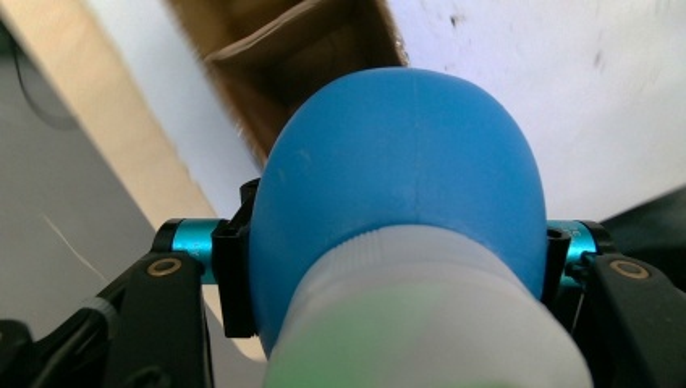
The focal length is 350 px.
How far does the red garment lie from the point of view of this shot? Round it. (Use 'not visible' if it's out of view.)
not visible
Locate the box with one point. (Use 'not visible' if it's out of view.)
(308, 55)
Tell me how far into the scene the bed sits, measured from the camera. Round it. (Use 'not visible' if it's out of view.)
not visible
